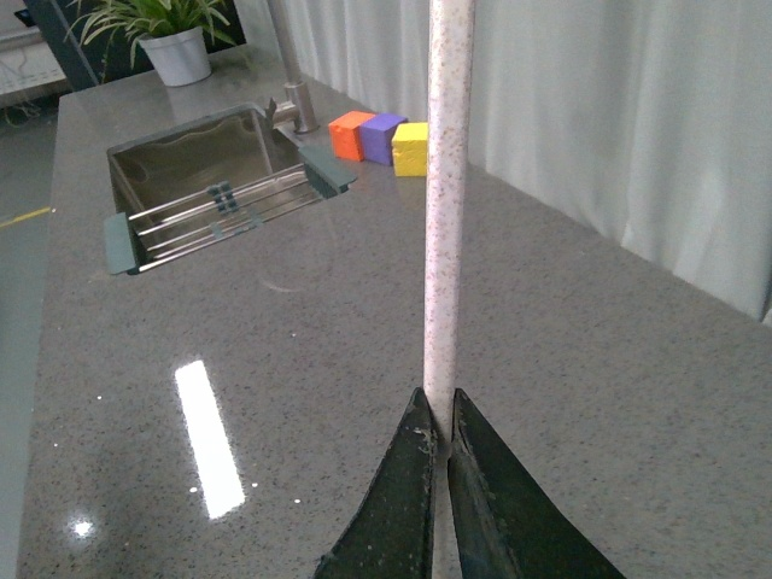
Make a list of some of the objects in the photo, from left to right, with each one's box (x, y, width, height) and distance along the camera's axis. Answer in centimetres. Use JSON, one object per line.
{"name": "metal sink", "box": [107, 105, 215, 168], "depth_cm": 84.7}
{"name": "metal faucet", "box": [267, 0, 51, 134], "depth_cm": 92.9}
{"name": "white curtain", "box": [285, 0, 487, 320], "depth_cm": 46.4}
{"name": "orange cube", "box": [328, 111, 47, 51], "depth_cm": 80.0}
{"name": "purple cube", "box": [358, 113, 50, 52], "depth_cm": 76.1}
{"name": "yellow cube", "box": [392, 122, 36, 54], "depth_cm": 70.9}

